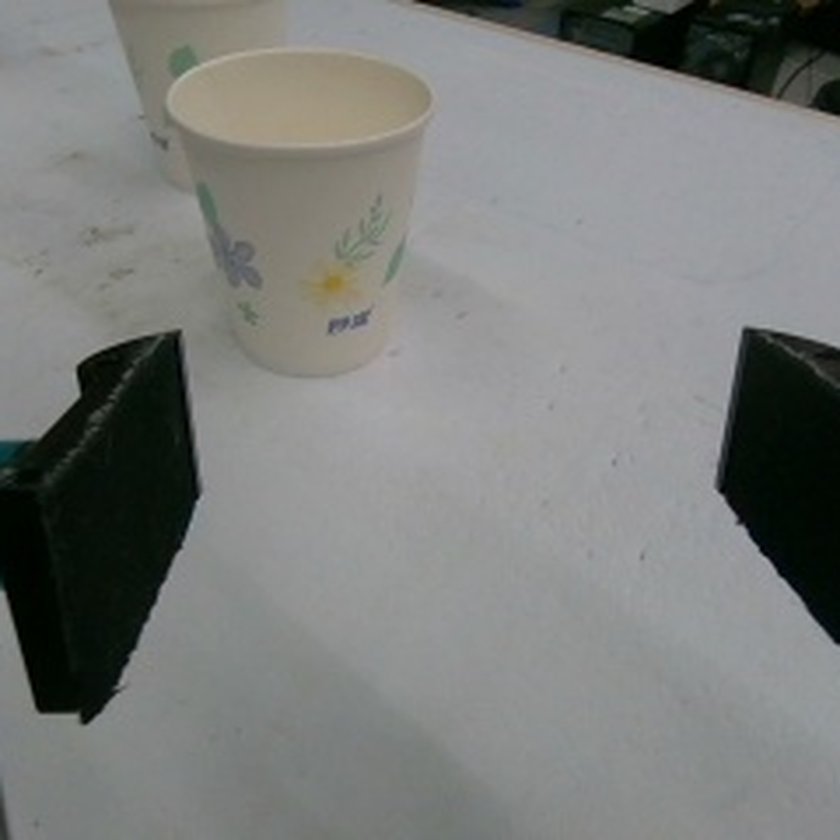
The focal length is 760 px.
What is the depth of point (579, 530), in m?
0.20
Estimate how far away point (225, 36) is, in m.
0.28
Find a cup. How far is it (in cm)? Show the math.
Pixel: (299, 120)
Edge pixels: (301, 50), (301, 372)
Size in the image = 372 - 50 = 322 px
Real size: about 9.7 cm
Distance from the camera = focal length * real size / size in the image = 760 * 9.7 / 322 = 22.9 cm
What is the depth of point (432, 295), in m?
0.28
